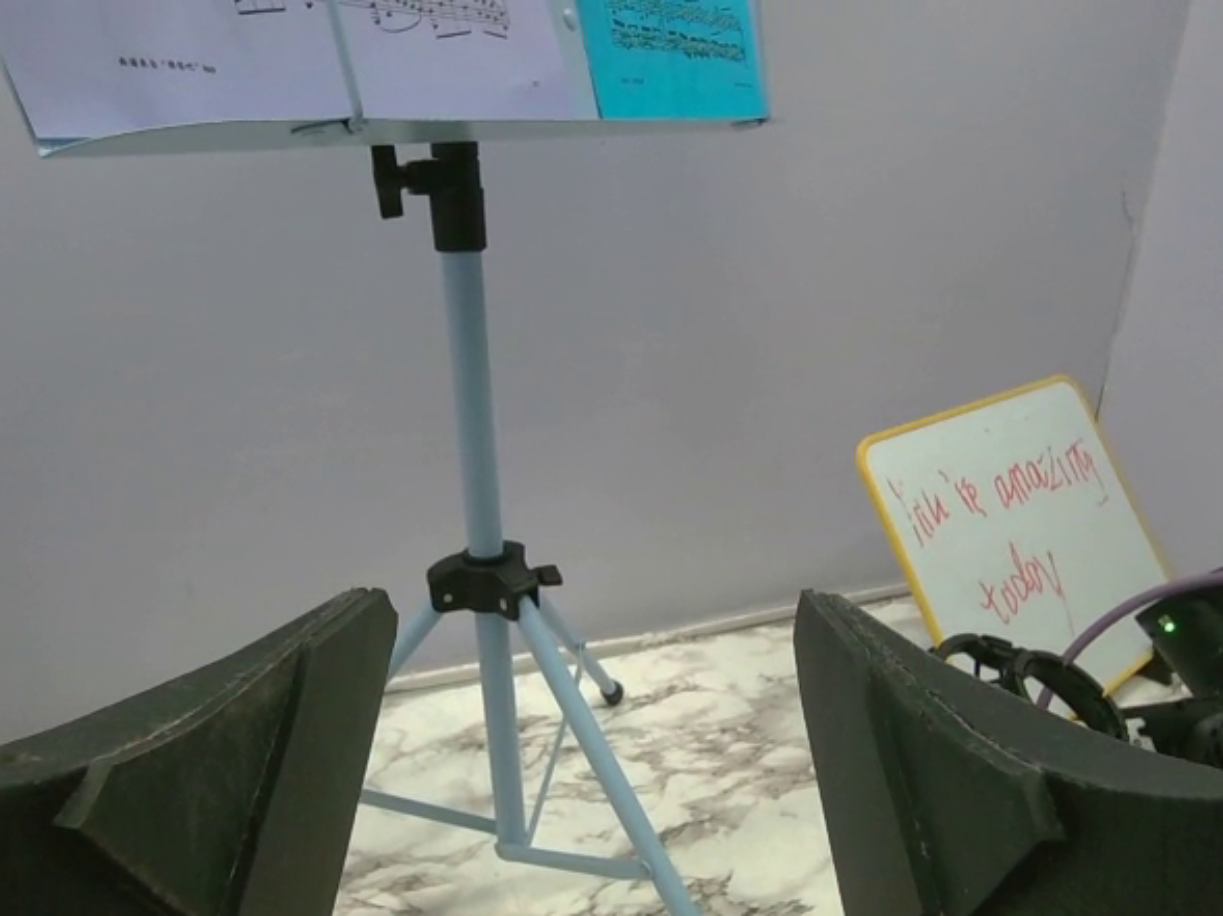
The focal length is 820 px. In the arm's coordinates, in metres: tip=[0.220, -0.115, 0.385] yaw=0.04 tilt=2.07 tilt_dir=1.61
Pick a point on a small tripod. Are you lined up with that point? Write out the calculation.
Small tripod: at (488, 582)
Going straight down, the gripper lands: below the picture
Offset right in the picture ≈ -0.068 m
Offset up in the picture ≈ 0.253 m
Picture right, in the arm's axes = (cos(yaw), sin(yaw)) = (cos(0.04), sin(0.04)) = (0.999, 0.040)
Picture up, in the arm's axes = (-sin(yaw), cos(yaw)) = (-0.040, 0.999)
Move = offset right × picture right + offset up × picture up = -0.068 × (0.999, 0.040) + 0.253 × (-0.040, 0.999) = (-0.078, 0.250) m
New position = tip + move = (0.220, -0.115) + (-0.078, 0.250) = (0.142, 0.135) m
Length of the move = √((-0.078)² + 0.250²) = 0.262 m
Lined up (within 0.02 m)? 0.262 ≥ 0.02, so no
